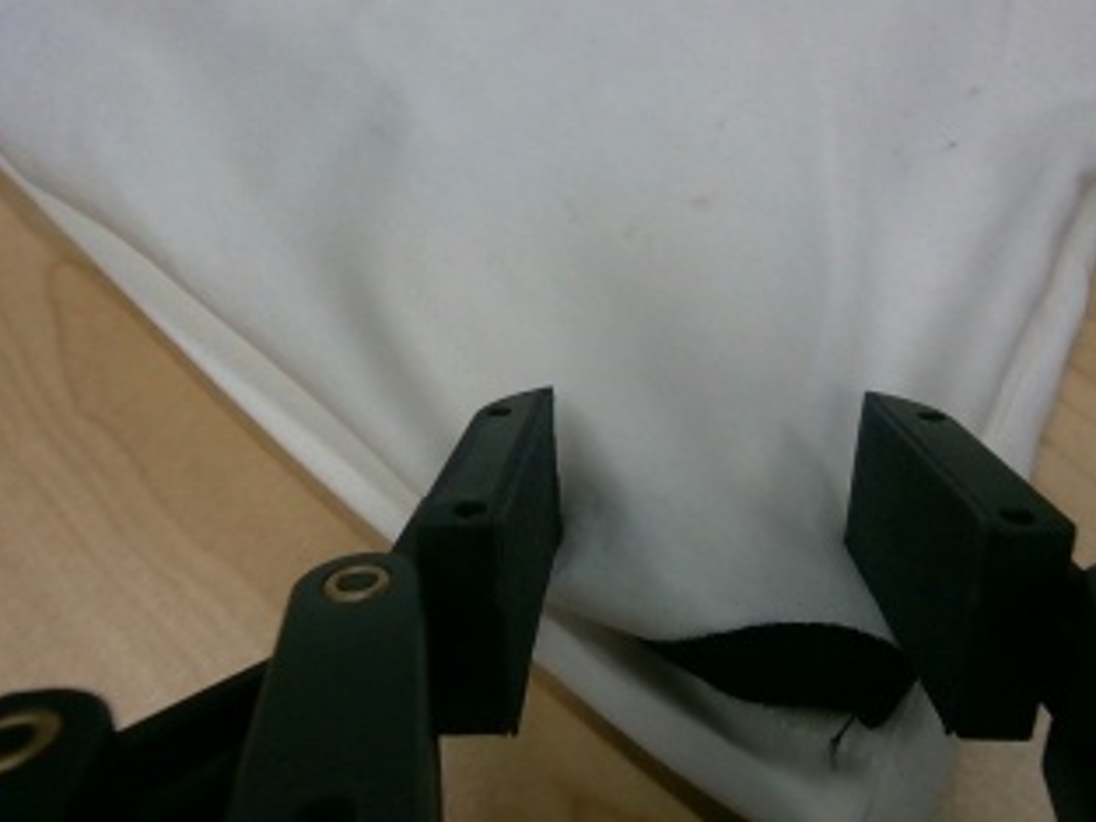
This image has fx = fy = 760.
need width of the black strip at 793,666 1.0 cm.
Looking at this photo, what's the depth of the black strip at 793,666? 8.6 cm.
please estimate depth for the white fabric at 723,204 13.2 cm.
